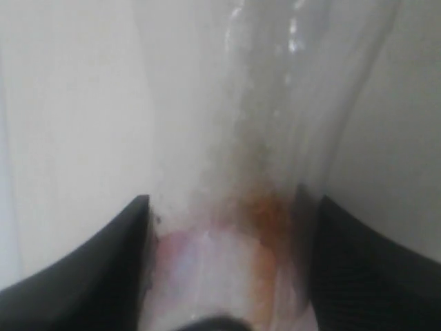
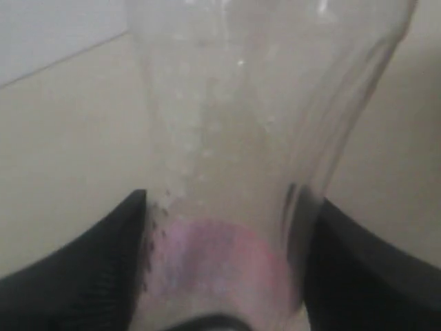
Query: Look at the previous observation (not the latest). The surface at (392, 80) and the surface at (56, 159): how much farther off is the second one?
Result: about 5 inches
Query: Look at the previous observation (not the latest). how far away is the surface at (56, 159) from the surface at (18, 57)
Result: about 3 inches
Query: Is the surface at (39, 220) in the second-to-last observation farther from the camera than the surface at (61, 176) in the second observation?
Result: no
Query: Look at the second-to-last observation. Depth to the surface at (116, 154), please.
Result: about 7 inches
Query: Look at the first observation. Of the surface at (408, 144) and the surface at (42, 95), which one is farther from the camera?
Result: the surface at (42, 95)
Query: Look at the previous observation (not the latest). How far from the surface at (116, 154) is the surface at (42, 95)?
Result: about 3 inches
